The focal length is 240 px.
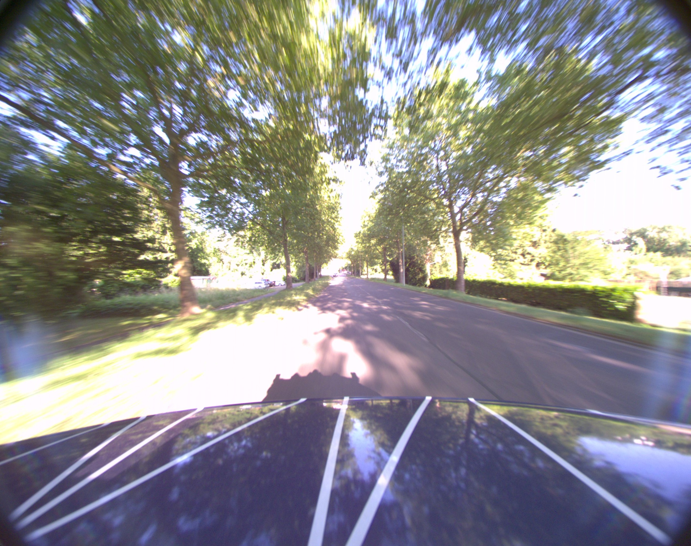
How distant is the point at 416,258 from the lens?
144 feet

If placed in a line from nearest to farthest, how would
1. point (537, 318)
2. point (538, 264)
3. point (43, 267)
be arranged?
point (537, 318) → point (43, 267) → point (538, 264)

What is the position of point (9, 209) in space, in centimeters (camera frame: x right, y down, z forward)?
(-1264, -249, 909)

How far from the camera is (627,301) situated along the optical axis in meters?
12.0

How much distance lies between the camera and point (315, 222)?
26429 millimetres

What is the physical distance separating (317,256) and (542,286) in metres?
34.8

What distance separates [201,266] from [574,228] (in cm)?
6320

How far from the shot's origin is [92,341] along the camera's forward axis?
423 inches

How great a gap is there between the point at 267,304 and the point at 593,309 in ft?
58.9

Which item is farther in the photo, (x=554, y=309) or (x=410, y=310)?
(x=554, y=309)

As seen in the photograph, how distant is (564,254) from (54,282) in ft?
111

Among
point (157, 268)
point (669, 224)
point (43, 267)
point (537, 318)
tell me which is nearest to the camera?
point (537, 318)

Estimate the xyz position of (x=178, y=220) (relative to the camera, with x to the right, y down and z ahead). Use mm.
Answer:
(-6575, -2148, 9455)

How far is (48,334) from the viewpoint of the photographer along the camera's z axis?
39.4ft

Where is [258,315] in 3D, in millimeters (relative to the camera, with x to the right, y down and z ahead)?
(-3232, 1467, 8891)

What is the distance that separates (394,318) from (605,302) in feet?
41.4

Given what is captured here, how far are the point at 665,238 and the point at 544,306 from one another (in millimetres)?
95583

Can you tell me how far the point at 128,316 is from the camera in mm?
16357

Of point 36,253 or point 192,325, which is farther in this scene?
point 36,253

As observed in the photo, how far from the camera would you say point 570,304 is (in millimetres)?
14862

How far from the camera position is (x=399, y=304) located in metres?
12.7

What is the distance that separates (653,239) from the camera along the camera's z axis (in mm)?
73710

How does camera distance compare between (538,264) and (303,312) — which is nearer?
(303,312)
